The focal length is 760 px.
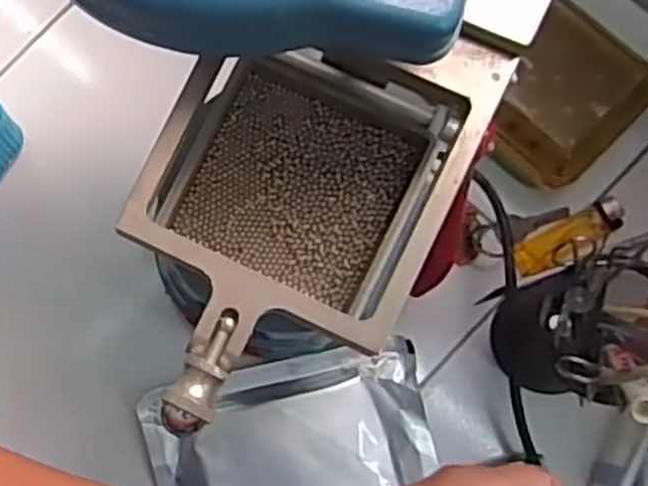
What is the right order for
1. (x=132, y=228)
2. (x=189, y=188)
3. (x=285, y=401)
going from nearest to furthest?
(x=132, y=228), (x=189, y=188), (x=285, y=401)

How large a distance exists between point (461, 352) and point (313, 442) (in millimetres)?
133

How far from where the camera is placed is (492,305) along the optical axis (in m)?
0.590

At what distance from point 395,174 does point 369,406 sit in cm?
19.7

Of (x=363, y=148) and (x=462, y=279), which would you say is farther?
(x=462, y=279)

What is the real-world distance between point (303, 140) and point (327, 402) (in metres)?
0.209

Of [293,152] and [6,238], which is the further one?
[6,238]

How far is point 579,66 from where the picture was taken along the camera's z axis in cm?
58.5

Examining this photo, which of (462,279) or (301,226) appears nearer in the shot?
(301,226)

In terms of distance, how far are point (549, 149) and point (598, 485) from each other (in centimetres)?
23.3

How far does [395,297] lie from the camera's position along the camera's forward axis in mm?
358

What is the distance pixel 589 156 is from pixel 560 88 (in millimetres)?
52

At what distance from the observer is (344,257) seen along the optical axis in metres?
0.424

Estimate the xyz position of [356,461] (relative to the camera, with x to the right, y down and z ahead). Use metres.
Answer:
(0.019, 0.153, 0.546)

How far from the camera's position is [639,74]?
22.70 inches

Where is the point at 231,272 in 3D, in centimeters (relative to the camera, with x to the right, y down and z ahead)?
(-4.4, 1.4, 35.0)

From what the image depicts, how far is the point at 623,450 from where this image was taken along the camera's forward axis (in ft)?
1.882

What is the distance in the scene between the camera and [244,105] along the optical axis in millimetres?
429

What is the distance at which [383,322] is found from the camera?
0.355 meters

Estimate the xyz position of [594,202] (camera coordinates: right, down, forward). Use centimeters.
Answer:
(18.8, -2.8, 61.8)

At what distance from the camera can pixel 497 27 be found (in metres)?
0.375

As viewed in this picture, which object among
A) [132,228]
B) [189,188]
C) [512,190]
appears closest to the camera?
[132,228]

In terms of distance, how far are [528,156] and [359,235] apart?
0.690 feet
